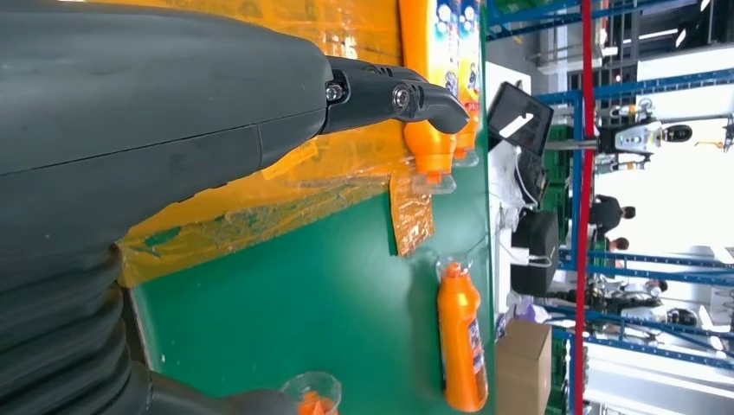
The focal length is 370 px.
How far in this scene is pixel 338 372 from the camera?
43.8 cm
